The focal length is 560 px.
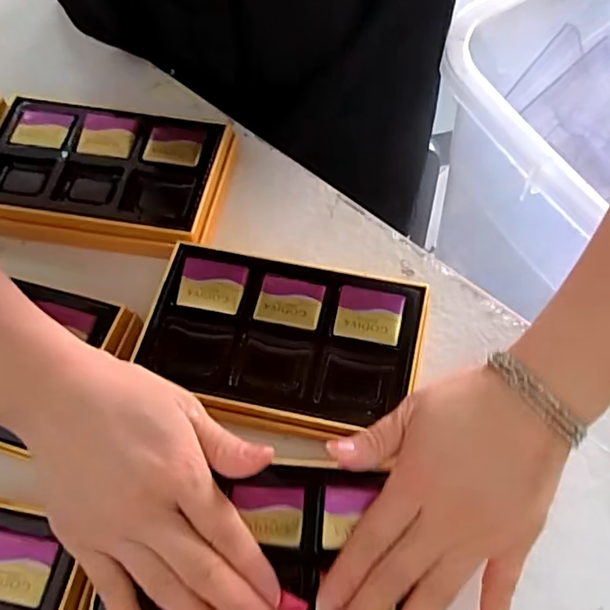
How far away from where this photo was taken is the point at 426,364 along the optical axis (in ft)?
1.153

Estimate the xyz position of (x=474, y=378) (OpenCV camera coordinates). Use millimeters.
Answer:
(86, 38, 279)

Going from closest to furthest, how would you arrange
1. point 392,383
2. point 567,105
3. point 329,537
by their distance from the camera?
1. point 329,537
2. point 392,383
3. point 567,105

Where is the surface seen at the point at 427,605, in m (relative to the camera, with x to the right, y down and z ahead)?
(0.057, 0.140, 0.248)

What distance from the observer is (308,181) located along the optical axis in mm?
431

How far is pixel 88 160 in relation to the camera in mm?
412

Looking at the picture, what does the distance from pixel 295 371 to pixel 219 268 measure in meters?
0.082

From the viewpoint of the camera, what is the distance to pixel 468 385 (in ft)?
0.911

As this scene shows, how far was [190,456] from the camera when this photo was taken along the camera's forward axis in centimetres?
25.4

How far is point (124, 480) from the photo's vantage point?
24.3 centimetres

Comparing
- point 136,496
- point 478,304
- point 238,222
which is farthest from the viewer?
point 238,222

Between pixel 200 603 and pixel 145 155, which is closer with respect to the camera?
pixel 200 603

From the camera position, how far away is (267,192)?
1.413 feet

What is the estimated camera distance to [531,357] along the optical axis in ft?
0.876

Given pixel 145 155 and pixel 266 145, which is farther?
pixel 266 145

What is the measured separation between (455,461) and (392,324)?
103 mm

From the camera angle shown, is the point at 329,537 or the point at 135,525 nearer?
the point at 135,525

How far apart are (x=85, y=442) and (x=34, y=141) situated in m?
0.265

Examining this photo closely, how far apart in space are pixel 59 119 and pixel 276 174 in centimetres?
16.0

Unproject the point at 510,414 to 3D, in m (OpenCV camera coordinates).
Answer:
(0.097, 0.052, 0.258)

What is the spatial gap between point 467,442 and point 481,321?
129 mm

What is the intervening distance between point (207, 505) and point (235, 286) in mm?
142

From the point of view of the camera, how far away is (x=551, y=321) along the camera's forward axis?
0.889 feet
